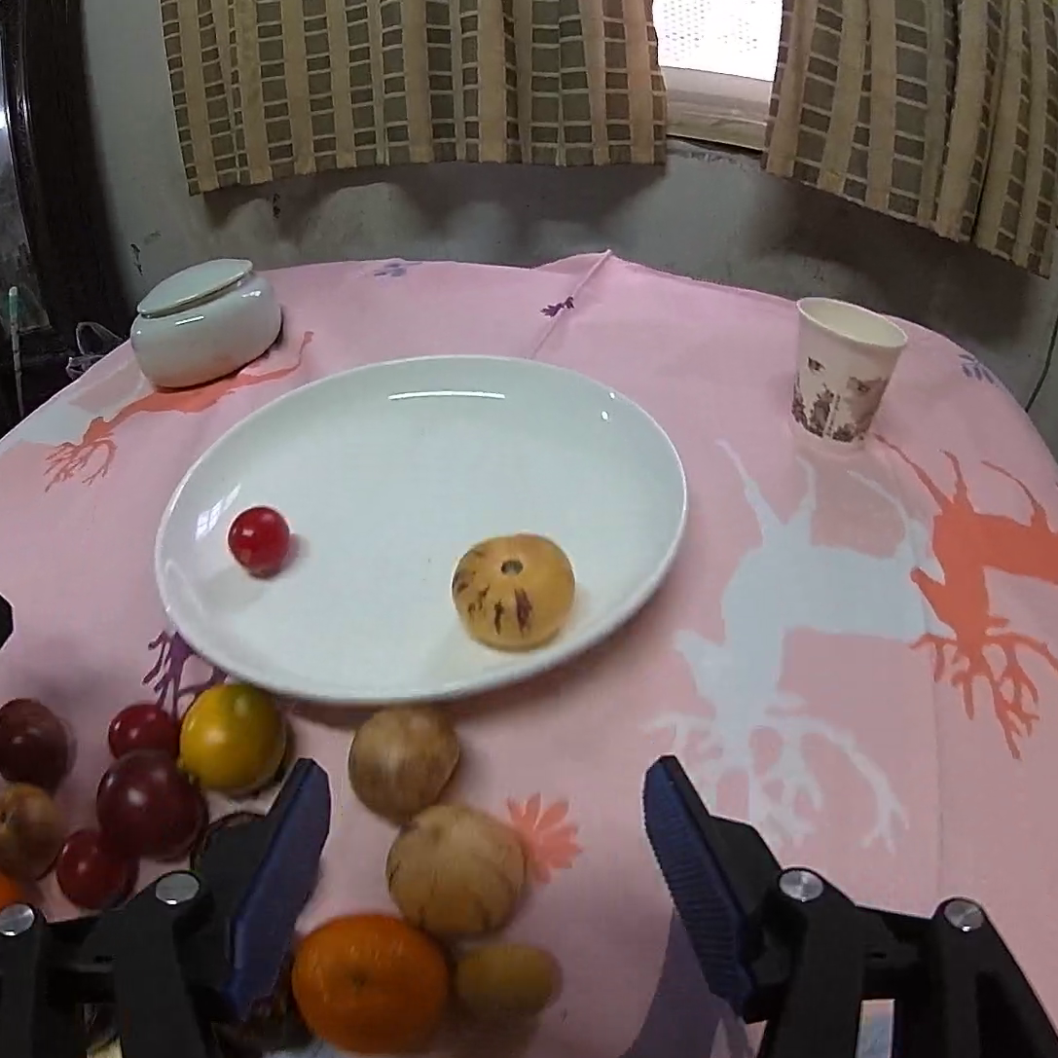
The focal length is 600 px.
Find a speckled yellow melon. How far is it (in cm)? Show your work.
Pixel: (514, 590)
Edges: (452, 593), (575, 593)
Apparent size = 575 − 452 = 123 px
Real size ≈ 4.6 cm
Depth = focal length × real size / apparent size = 600 × 4.6 / 123 = 22.4 cm
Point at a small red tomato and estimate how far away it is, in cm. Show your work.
Pixel: (258, 540)
Edges: (238, 564), (285, 517)
Apparent size = √((285 − 238)² + (564 − 517)²) = 66 px
Real size ≈ 3.0 cm
Depth = focal length × real size / apparent size = 600 × 3.0 / 66 = 27.3 cm
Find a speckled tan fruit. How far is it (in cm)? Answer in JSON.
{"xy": [456, 867], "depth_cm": 15.8}
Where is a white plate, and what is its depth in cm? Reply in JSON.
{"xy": [400, 437], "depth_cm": 34.3}
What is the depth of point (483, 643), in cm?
23.6
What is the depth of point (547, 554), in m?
0.224
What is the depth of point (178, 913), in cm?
6.6
